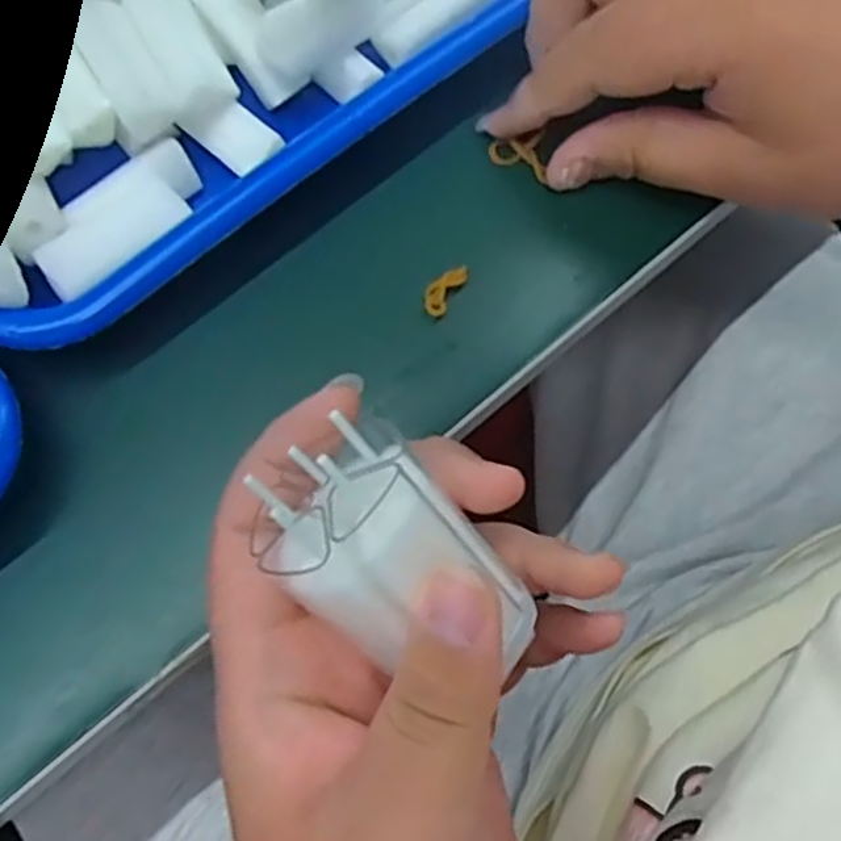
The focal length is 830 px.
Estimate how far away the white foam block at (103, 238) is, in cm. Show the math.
Edge pixels: (46, 281), (171, 187)
Actual size ~ 4.6 cm
Apparent size = sqrt((171 - 46)**2 + (281 - 187)**2) = 156 px
Distance = focal length * actual size / apparent size = 830 * 4.6 / 156 = 24.5 cm
